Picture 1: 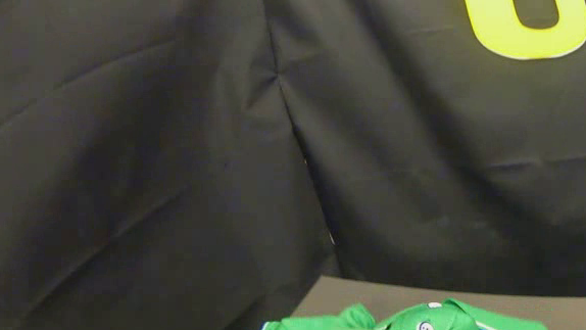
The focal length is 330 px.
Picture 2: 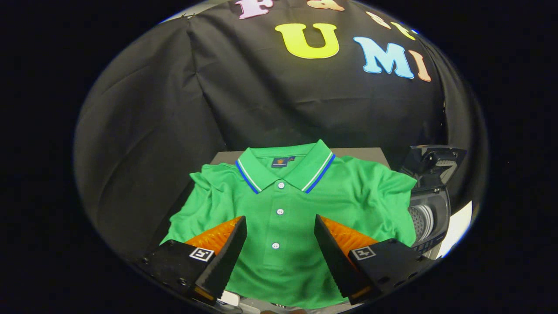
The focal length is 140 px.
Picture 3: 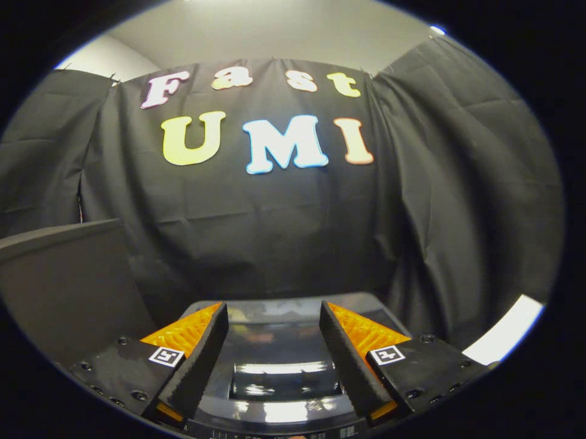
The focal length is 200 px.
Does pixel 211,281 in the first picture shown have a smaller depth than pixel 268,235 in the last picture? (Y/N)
Y
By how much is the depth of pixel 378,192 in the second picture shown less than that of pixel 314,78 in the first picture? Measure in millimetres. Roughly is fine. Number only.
595
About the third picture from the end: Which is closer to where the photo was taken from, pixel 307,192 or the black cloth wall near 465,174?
black cloth wall near 465,174
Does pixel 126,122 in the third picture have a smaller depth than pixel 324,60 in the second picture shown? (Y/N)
N
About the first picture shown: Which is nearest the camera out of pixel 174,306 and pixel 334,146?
pixel 174,306
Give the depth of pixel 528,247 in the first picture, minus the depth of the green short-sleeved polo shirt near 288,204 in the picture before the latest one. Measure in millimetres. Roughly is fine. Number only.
463
